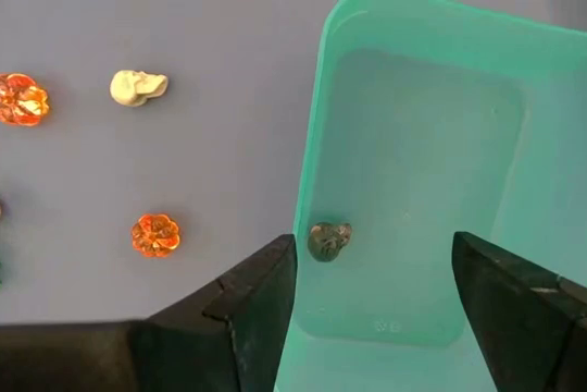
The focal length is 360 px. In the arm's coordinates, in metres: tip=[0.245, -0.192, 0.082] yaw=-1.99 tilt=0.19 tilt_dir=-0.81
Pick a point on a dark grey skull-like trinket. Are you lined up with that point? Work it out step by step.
Dark grey skull-like trinket: pixel (327, 239)
Spot straight below the gripper: (346, 200)
Gap right in the picture ~ -0.010 m
Gap up in the picture ~ -0.021 m
Picture right, in the arm's axes = (cos(yaw), sin(yaw)) = (cos(-1.99), sin(-1.99)) = (-0.407, -0.913)
Picture up, in the arm's axes = (-sin(yaw), cos(yaw)) = (0.913, -0.407)
Move = gap right * picture right + gap up * picture up = -0.010 * (-0.407, -0.913) + (-0.021) * (0.913, -0.407) = (-0.015, 0.018) m
Goal = tip + move = (0.245, -0.192) + (-0.015, 0.018) = (0.230, -0.174) m
Distance to move = sqrt((-0.015)**2 + 0.018**2) = 0.023 m
Lined up (within 0.02 m)? 0.023 >= 0.02, so no
